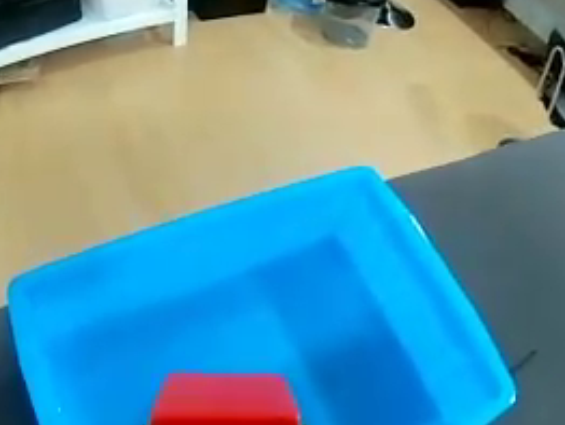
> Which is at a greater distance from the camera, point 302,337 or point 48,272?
Point 302,337.
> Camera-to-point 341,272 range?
31.1 cm.
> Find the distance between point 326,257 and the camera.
31.5 cm.
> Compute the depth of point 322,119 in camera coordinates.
150.0 cm.
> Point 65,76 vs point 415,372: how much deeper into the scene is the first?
116.5 cm.
